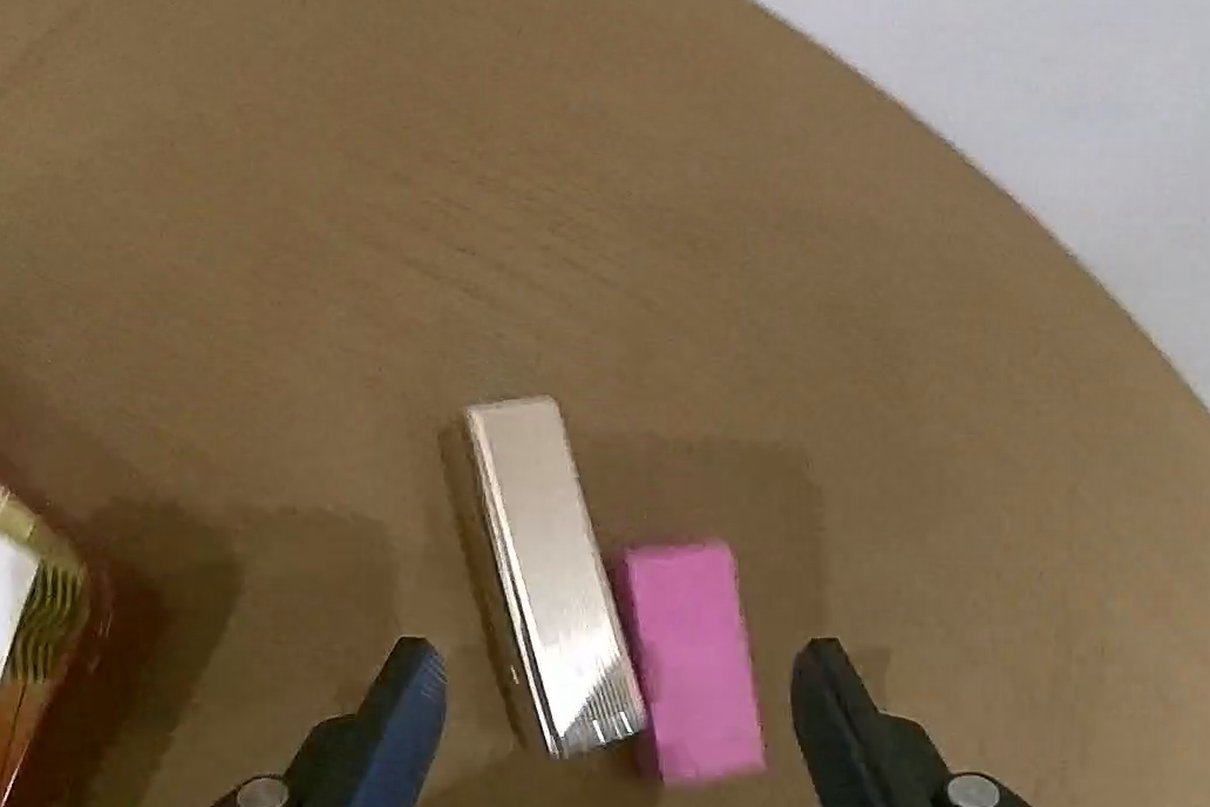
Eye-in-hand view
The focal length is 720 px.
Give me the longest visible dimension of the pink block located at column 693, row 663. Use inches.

It's 2 in long.

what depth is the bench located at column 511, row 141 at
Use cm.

Roughly 21 cm from the viewpoint.

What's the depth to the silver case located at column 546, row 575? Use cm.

Looks like 15 cm.

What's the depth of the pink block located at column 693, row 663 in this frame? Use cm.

It's roughly 17 cm from the lens.

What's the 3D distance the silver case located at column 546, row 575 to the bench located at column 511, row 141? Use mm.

Just about 140 mm.

